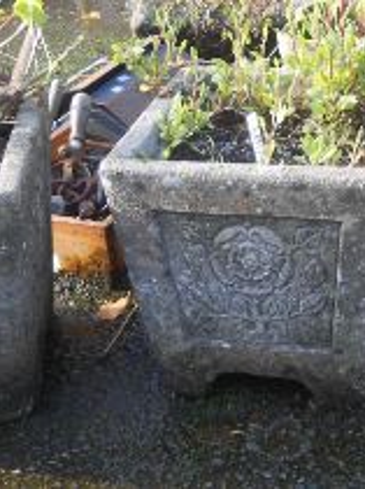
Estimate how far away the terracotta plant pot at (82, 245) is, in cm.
309.6
